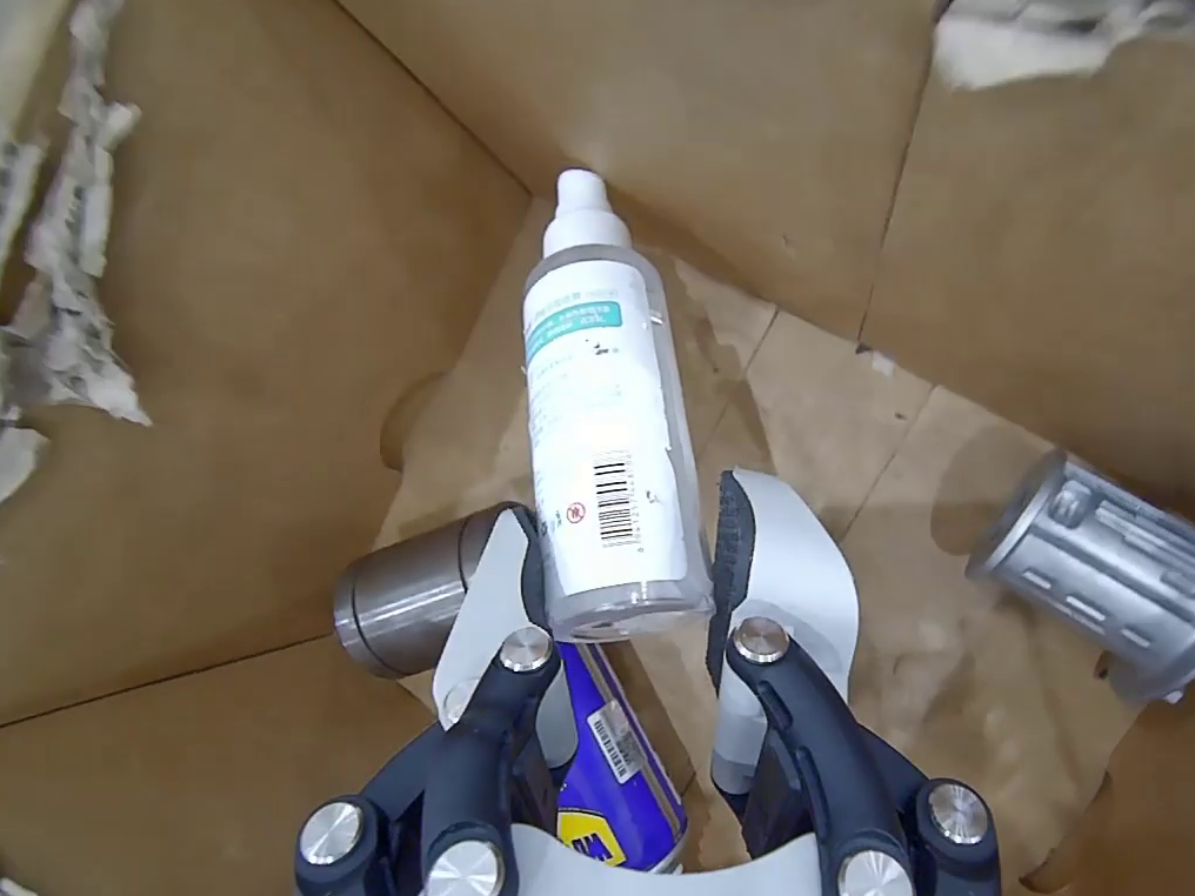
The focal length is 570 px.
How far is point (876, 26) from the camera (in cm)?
6.3
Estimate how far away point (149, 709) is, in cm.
18.2
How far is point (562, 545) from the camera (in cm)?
11.0
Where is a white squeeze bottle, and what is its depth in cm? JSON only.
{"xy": [611, 447], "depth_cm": 11.5}
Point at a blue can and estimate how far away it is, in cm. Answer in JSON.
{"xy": [621, 814], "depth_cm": 18.4}
